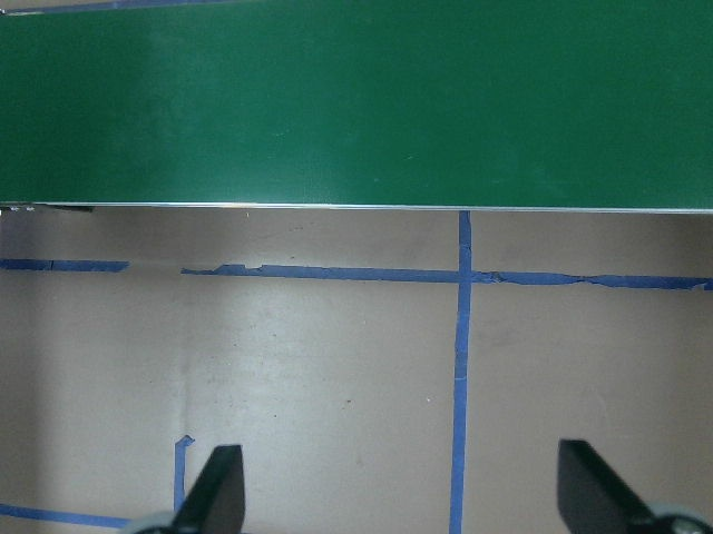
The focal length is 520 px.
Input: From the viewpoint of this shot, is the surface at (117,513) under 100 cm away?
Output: Yes.
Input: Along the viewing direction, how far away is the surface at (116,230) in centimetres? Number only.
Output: 47.6
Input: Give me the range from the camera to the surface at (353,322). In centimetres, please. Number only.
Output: 44.5
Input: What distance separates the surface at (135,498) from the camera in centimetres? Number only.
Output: 47.9
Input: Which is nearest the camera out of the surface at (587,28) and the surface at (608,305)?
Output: surface at (587,28)
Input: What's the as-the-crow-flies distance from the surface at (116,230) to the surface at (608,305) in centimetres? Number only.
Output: 43.4
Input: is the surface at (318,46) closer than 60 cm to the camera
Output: Yes.
